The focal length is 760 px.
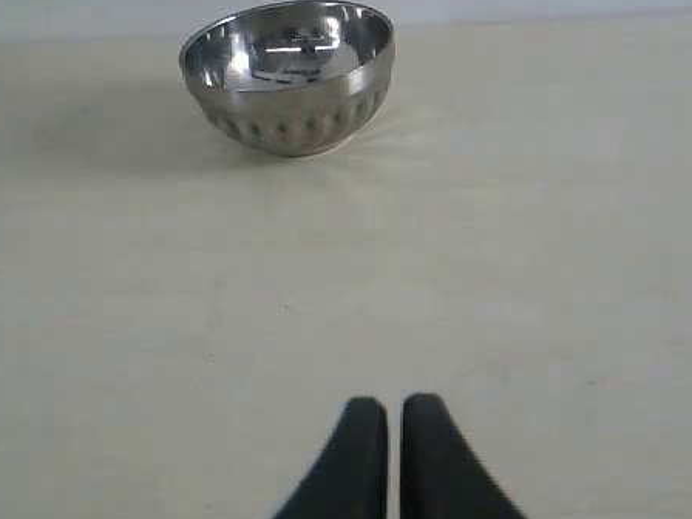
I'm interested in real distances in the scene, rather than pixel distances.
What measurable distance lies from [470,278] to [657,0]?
377 mm

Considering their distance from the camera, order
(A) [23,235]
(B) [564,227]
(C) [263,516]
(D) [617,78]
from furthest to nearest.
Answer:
1. (D) [617,78]
2. (A) [23,235]
3. (B) [564,227]
4. (C) [263,516]

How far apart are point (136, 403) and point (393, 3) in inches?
17.04

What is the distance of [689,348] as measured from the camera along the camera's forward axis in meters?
0.332

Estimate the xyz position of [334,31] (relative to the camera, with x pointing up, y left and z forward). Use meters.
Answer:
(0.155, 0.008, 0.518)

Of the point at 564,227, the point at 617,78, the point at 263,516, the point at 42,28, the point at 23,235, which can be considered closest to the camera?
the point at 263,516

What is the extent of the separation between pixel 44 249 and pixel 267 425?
7.83 inches

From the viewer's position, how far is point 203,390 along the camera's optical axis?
0.349 metres

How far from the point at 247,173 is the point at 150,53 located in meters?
0.235

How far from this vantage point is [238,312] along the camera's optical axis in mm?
388

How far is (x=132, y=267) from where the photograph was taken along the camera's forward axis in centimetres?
42.7

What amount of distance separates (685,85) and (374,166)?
0.231 metres

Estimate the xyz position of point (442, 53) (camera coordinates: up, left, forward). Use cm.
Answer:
(16.6, -7.8, 60.6)

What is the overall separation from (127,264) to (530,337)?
223 mm

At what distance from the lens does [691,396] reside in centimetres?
31.2

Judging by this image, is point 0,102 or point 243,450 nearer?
point 243,450

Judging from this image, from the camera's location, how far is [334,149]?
50.2 cm

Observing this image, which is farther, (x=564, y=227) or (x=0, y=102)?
(x=0, y=102)

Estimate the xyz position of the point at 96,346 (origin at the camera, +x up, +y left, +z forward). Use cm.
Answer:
(-4.2, 12.0, 38.0)

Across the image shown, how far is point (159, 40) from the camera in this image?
2.245 ft

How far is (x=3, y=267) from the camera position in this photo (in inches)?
17.33

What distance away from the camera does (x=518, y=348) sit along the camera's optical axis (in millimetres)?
345
